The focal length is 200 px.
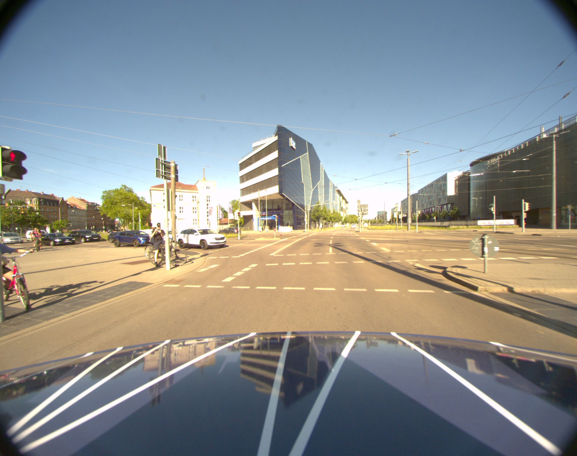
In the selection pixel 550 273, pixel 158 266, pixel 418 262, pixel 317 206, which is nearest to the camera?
pixel 550 273

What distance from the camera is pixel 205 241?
14.8m

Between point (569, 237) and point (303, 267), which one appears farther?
point (569, 237)

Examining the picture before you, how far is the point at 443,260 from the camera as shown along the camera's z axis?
8400mm

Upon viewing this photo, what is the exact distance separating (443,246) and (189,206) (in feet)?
206

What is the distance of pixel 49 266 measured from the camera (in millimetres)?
9414

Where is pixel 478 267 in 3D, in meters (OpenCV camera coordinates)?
(6.48, 1.29, 6.98)

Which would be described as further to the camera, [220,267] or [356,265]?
[220,267]

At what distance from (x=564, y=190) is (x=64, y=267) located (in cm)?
8146

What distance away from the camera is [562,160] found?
149 feet

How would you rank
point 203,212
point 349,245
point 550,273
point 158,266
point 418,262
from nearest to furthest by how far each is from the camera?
point 550,273
point 418,262
point 158,266
point 349,245
point 203,212

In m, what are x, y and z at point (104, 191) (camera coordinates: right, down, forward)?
(-64.84, -13.56, 71.17)

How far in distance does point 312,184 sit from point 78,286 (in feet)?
202

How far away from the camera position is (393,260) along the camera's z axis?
8.68 metres

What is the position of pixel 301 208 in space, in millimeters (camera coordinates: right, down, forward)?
(3148, -5792, 52893)

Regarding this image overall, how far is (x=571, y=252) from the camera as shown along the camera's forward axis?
9541 millimetres

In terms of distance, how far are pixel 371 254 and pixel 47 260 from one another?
1737cm

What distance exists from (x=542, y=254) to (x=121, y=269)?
18.4m

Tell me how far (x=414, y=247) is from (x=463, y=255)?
3.06 metres

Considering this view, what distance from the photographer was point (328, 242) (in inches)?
701

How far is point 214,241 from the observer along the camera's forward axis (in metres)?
15.0

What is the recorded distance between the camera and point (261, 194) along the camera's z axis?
48544mm

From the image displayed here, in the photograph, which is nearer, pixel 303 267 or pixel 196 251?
pixel 303 267
